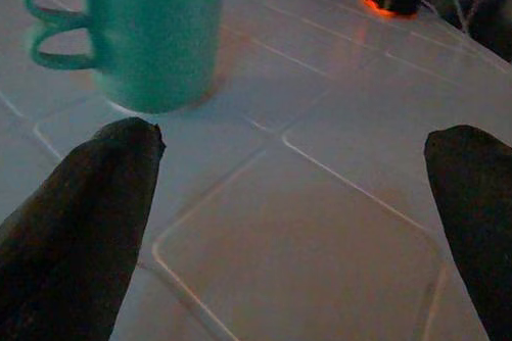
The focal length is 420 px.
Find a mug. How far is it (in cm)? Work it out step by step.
Position in the image: (148, 15)
Edges: (24, 4), (219, 29)
Size in the image = √((219 − 24)² + (29 − 4)²) = 197 px
Real size ≈ 9.7 cm
Distance = focal length × real size / size in the image = 420 × 9.7 / 197 = 20.7 cm
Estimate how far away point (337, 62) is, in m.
0.368
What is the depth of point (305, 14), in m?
0.482
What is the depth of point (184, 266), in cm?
15.9
